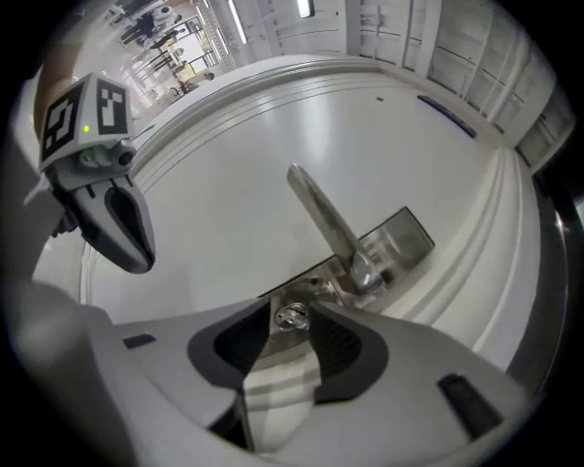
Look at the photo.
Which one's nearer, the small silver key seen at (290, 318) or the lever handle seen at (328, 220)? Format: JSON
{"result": "lever handle"}
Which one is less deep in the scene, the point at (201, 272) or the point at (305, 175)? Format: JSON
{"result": "point at (305, 175)"}
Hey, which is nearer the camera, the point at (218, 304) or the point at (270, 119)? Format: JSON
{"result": "point at (218, 304)"}
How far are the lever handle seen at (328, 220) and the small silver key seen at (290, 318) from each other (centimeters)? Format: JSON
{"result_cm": 11.1}
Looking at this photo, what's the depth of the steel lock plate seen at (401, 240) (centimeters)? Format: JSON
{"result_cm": 14.8}
